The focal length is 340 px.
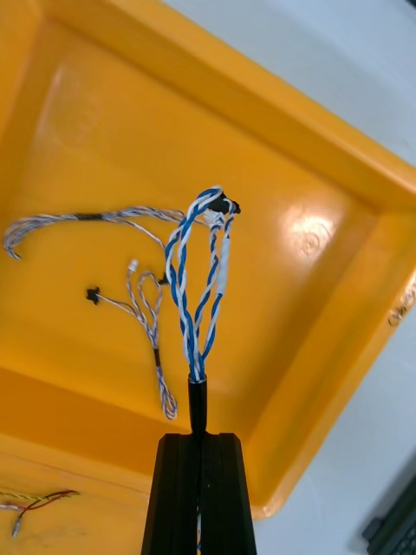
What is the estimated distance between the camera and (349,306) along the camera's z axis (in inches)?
11.71

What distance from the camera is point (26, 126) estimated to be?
0.811 ft

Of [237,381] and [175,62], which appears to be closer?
[175,62]

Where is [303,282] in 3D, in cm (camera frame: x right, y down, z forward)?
(9.4, 0.5, 31.1)

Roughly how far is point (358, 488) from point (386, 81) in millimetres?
421

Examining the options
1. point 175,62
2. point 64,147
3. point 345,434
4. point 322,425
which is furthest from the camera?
point 345,434

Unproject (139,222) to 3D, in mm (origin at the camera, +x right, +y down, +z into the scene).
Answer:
(-49, -44, 275)

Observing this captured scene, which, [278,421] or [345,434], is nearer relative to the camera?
[278,421]

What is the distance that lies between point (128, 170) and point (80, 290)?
0.105 m

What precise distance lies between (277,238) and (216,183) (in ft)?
0.235

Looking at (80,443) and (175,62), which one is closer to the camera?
(175,62)

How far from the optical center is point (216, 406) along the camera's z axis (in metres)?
0.331

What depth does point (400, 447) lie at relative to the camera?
38.4 centimetres

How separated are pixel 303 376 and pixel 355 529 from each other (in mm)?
250

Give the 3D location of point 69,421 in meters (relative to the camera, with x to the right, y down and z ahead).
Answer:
(-0.107, 0.118, 0.278)

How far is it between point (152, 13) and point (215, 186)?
0.392 ft

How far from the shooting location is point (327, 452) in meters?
0.369

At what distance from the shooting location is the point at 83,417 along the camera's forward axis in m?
0.289

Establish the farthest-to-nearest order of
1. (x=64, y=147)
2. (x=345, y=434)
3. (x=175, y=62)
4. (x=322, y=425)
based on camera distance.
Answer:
(x=345, y=434)
(x=322, y=425)
(x=64, y=147)
(x=175, y=62)

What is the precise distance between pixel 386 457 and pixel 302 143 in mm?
359

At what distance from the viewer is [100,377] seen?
30.6cm

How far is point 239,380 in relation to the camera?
327 mm

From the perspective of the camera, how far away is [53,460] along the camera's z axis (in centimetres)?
24.9
